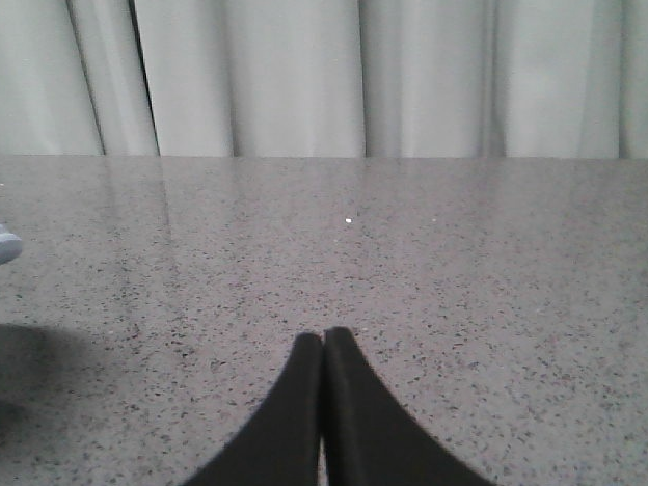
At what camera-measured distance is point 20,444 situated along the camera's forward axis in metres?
0.219

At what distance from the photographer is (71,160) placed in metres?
0.640

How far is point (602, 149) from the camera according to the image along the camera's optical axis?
0.597m

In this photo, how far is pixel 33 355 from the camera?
0.907 ft

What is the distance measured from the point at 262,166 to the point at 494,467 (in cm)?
45.4

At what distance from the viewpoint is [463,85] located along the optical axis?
0.588 m

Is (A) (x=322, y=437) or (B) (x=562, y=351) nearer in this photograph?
(A) (x=322, y=437)

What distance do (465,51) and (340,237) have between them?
0.307 metres

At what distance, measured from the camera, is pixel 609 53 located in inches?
21.91

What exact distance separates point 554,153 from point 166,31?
18.64 inches

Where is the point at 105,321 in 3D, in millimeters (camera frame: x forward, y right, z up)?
(304, -129, -46)

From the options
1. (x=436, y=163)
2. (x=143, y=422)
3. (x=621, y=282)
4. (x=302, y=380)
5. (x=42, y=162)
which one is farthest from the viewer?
(x=42, y=162)

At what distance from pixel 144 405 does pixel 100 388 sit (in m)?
0.028

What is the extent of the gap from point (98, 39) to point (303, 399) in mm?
649

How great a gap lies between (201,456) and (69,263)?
0.743ft

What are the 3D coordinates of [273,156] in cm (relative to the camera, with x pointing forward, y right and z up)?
(65.2, -6.5, 11.2)

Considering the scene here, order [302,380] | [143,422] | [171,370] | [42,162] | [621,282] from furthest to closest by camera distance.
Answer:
[42,162] → [621,282] → [171,370] → [143,422] → [302,380]

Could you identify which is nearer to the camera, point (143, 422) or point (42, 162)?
point (143, 422)

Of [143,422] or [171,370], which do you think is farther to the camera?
[171,370]

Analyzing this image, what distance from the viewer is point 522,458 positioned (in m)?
0.206

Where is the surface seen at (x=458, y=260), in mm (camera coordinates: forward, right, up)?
(365, 96, -12)

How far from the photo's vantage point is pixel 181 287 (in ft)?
1.116

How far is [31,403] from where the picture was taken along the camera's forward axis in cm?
24.3
